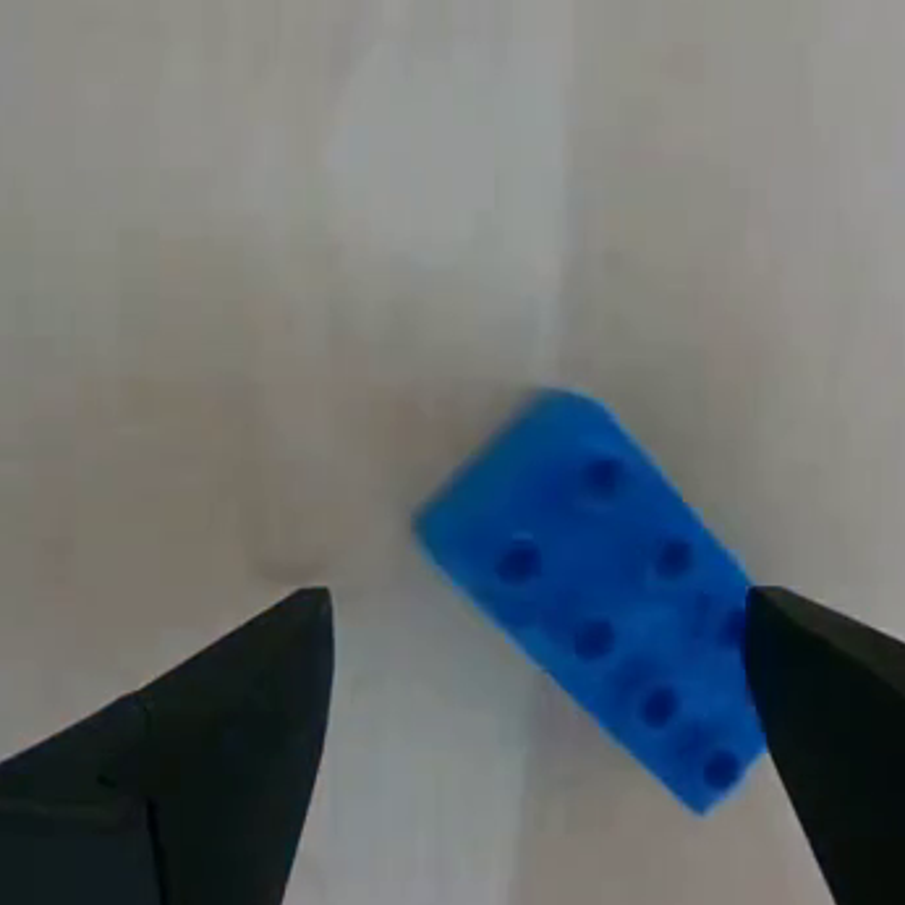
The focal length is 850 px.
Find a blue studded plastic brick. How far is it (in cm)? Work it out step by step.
Location: (561, 527)
Edge pixels: (551, 673), (699, 525)
Span in pixels = √((699 − 551)² + (673 − 525)²) = 209 px
Real span ≈ 3.1 cm
Depth = focal length × real span ÷ span in pixels = 850 × 3.1 ÷ 209 = 12.6 cm
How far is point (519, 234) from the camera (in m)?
0.130
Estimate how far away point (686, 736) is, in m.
0.128
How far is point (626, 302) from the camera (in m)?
0.136
